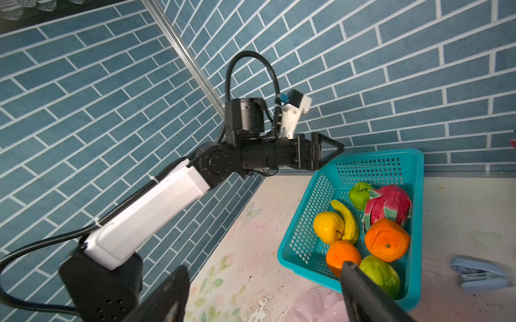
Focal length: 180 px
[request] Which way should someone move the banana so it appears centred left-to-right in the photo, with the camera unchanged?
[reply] left
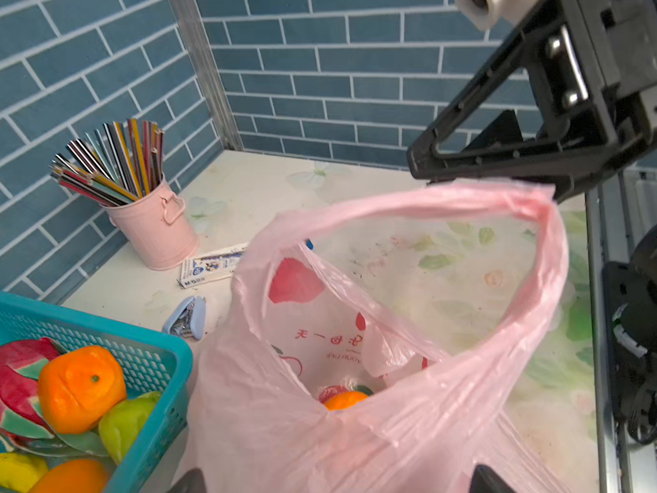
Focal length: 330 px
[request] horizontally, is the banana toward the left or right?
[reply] left
